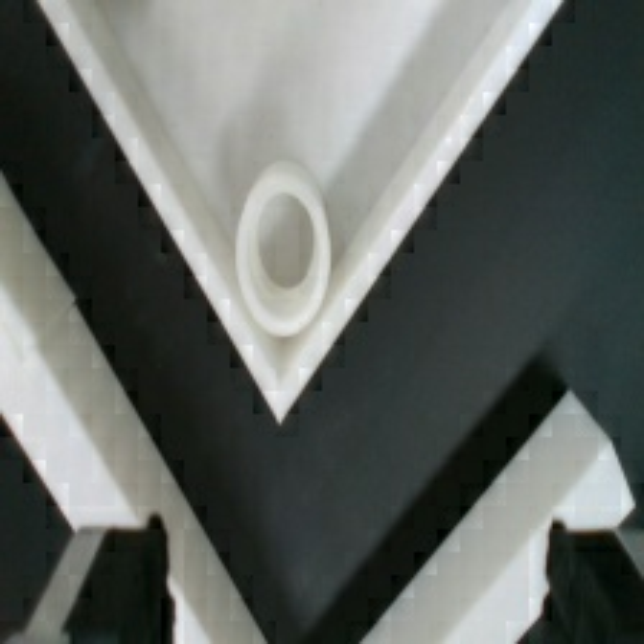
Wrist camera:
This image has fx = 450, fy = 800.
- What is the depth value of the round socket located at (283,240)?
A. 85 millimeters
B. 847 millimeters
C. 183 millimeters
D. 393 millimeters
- C
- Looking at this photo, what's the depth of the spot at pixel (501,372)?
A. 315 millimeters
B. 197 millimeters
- B
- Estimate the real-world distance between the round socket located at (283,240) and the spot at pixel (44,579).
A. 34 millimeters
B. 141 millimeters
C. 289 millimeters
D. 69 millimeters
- B
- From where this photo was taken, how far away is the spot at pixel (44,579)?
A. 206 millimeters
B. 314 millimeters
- A
